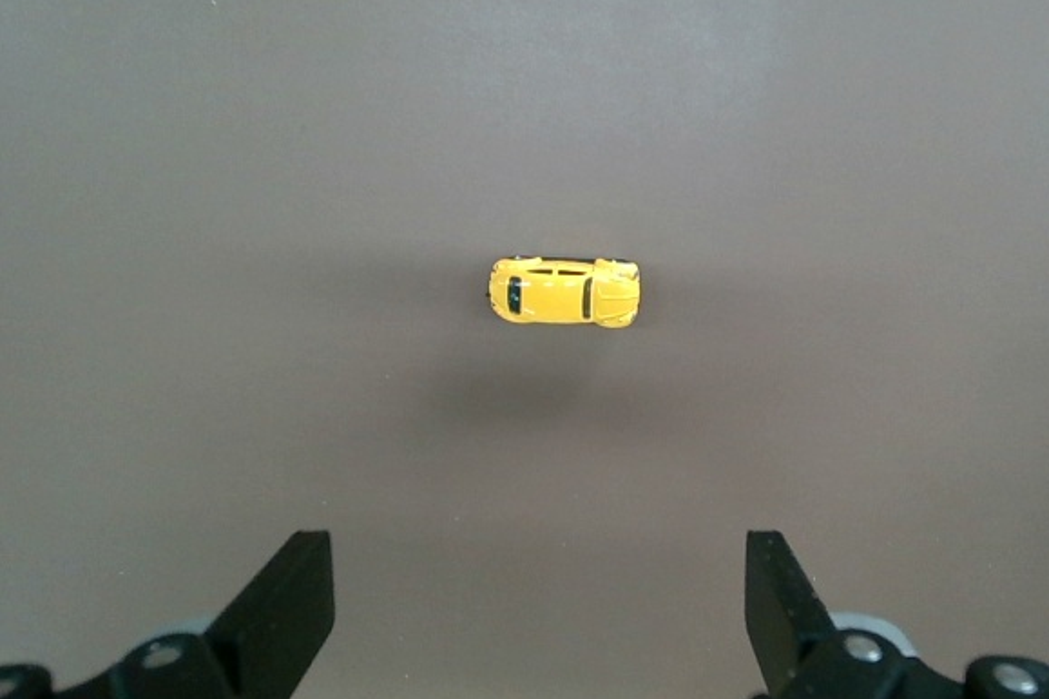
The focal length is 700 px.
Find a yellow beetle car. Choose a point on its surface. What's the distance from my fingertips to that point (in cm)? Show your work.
Where the fingertips would meet: pixel (541, 544), depth ≈ 16.4 cm
Yellow beetle car: pixel (533, 288), depth ≈ 46.1 cm
Ahead = object depth - fingertip depth = 46.1 - 16.4 = 29.7 cm
Right of the fingertips ≈ -2.4 cm
Down from the fingertips ≈ -5.6 cm
Straight-line distance = √(ahead² + right² + down²) = √(29.7² + (-2.4)² + (-5.6)²) = 30.3 cm
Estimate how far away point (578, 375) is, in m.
0.523
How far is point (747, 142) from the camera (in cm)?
48.3
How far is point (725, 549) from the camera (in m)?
0.551
